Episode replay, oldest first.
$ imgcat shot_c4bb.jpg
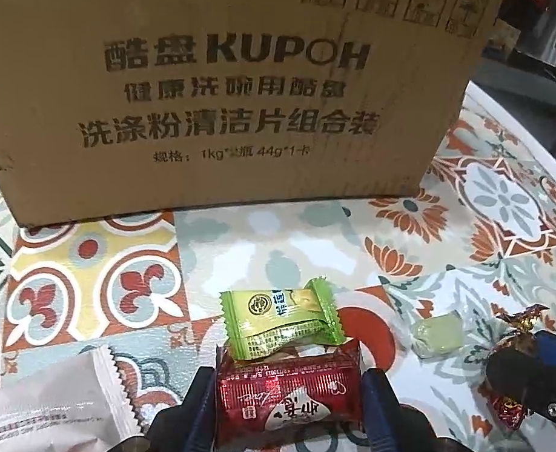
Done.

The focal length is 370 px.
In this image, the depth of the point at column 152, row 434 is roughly 0.077 meters.
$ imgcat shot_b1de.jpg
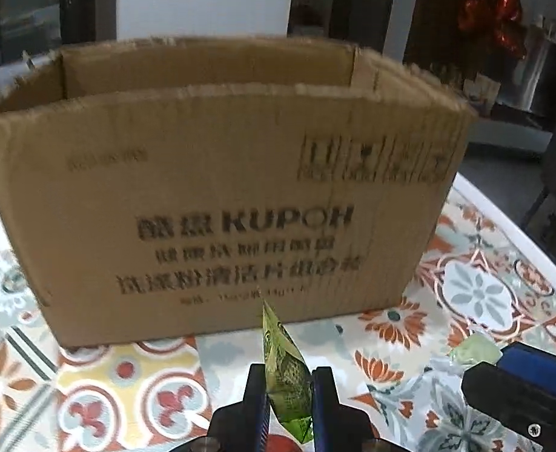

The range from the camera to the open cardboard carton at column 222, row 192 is 0.158 meters.
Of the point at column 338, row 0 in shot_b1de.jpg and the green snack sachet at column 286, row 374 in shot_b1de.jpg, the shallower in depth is the green snack sachet at column 286, row 374 in shot_b1de.jpg.
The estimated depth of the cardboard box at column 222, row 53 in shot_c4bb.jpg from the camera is 0.130 meters.
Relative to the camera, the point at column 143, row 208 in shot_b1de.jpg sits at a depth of 0.152 meters.
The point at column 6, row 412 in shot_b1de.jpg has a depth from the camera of 0.156 meters.
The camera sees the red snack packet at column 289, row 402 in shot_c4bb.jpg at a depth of 0.105 meters.
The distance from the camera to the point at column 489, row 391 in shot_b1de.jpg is 0.109 meters.
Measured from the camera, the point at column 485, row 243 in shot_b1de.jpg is 0.339 meters away.
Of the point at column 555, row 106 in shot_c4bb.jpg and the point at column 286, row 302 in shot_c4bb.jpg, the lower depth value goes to the point at column 286, row 302 in shot_c4bb.jpg.
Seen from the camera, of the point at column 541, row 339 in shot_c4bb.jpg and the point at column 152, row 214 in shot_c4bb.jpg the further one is the point at column 152, row 214 in shot_c4bb.jpg.
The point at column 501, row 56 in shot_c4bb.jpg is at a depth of 1.975 meters.
